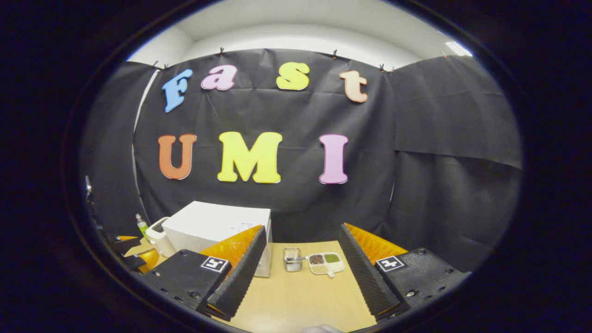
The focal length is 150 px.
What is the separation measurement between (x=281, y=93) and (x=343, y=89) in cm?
37.5

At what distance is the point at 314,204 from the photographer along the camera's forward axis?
2.666 feet

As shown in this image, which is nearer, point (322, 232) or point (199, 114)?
point (199, 114)

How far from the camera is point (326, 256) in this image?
1.905 ft

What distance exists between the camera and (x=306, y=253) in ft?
2.074

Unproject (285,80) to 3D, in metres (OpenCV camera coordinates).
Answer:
(-0.067, -0.592, 0.708)

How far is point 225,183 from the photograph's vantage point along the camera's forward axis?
0.748 m

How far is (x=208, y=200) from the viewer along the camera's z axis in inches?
27.81

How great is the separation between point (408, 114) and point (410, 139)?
180mm

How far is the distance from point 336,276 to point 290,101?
987 millimetres

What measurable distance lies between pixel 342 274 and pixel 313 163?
0.643 meters

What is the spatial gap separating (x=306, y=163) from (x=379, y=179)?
18.88 inches

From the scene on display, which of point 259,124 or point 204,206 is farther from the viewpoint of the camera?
point 259,124

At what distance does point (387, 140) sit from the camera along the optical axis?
791 millimetres

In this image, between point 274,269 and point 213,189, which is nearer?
point 274,269

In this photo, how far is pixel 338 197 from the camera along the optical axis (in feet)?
2.693

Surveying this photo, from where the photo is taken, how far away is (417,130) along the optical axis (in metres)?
0.587

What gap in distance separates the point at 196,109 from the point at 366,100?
1025mm

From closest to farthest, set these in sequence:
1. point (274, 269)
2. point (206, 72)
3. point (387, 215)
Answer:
point (274, 269)
point (206, 72)
point (387, 215)

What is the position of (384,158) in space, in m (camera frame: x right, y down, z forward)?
(0.550, -0.085, 0.810)

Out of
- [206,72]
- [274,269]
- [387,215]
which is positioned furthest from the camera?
[387,215]

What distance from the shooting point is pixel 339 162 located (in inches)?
31.23

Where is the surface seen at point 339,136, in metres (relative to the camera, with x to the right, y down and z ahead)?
(0.234, -0.214, 0.774)
